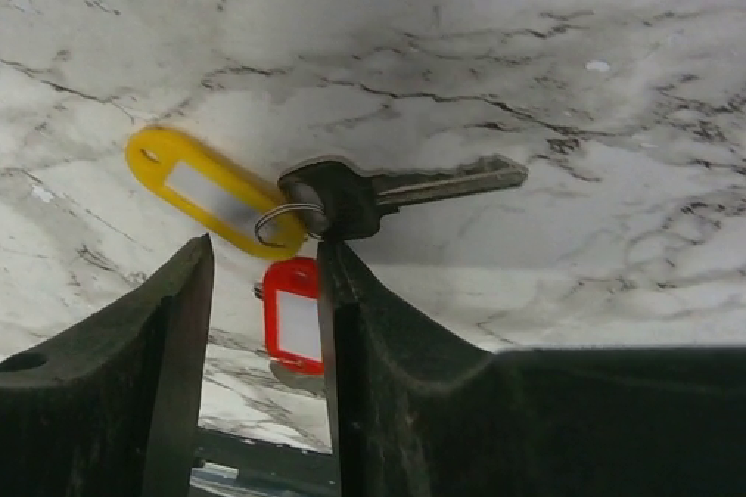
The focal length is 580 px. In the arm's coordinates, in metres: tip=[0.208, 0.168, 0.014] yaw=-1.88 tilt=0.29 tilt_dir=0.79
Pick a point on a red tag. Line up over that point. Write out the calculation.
Red tag: at (294, 325)
Spot straight below the gripper: (266, 244)
Gap right in the picture ≈ 0.008 m
Gap up in the picture ≈ -0.032 m
Picture right, in the arm's axes = (cos(yaw), sin(yaw)) = (cos(-1.88), sin(-1.88)) = (-0.304, -0.953)
Picture up, in the arm's axes = (-sin(yaw), cos(yaw)) = (0.953, -0.304)
Move = gap right × picture right + gap up × picture up = 0.008 × (-0.304, -0.953) + (-0.032) × (0.953, -0.304) = (-0.033, 0.002) m
New position = tip + move = (0.208, 0.168) + (-0.033, 0.002) = (0.175, 0.170) m
Distance to move = √((-0.033)² + 0.002²) = 0.033 m
Lined up already (within 0.02 m)? 0.033 ≥ 0.02, so no
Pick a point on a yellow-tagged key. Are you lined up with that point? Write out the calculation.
Yellow-tagged key: at (205, 190)
Spot straight below the gripper: (266, 244)
Gap right in the picture ≈ -0.015 m
Gap up in the picture ≈ 0.015 m
Picture right, in the arm's axes = (cos(yaw), sin(yaw)) = (cos(-1.88), sin(-1.88)) = (-0.304, -0.953)
Picture up, in the arm's axes = (-sin(yaw), cos(yaw)) = (0.953, -0.304)
Move = gap right × picture right + gap up × picture up = -0.015 × (-0.304, -0.953) + 0.015 × (0.953, -0.304) = (0.019, 0.010) m
New position = tip + move = (0.208, 0.168) + (0.019, 0.010) = (0.227, 0.178) m
Distance to move = √(0.019² + 0.010²) = 0.021 m
Lined up (within 0.02 m)? 0.021 ≥ 0.02, so no
